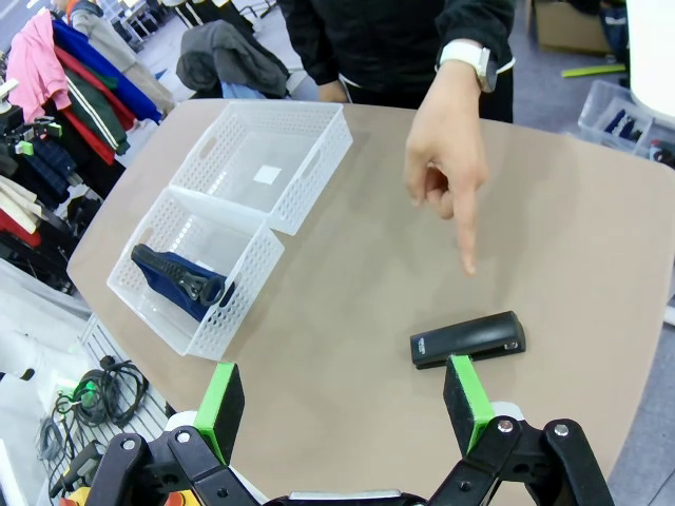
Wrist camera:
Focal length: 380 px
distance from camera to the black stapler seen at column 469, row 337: 352 mm
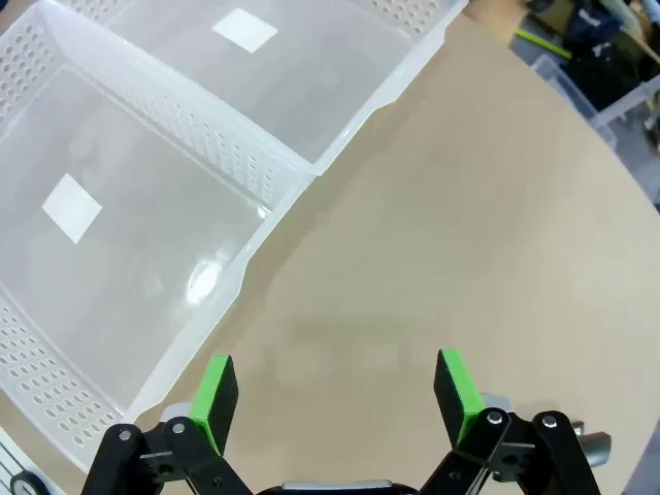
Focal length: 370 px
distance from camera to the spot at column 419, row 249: 278 mm
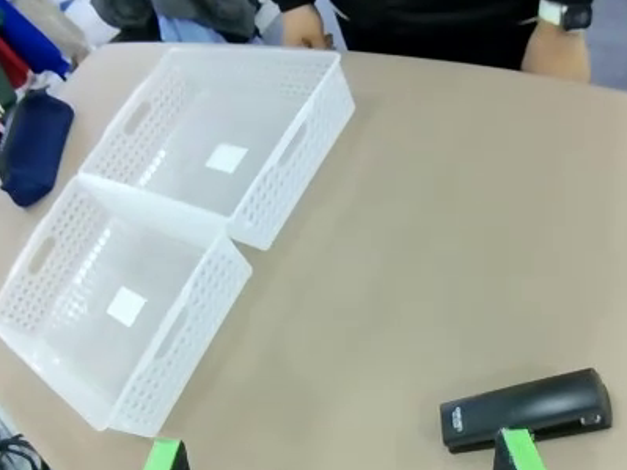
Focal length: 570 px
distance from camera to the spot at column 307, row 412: 454 mm
